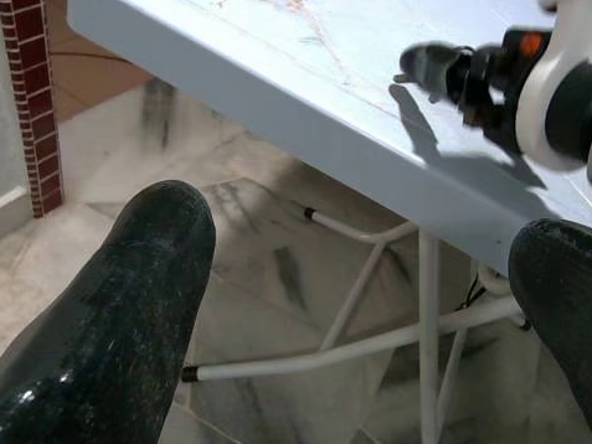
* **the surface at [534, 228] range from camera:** 9.6cm.
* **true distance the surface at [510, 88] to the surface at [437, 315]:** 45.3cm.
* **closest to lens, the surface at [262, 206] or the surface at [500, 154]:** The surface at [500, 154].
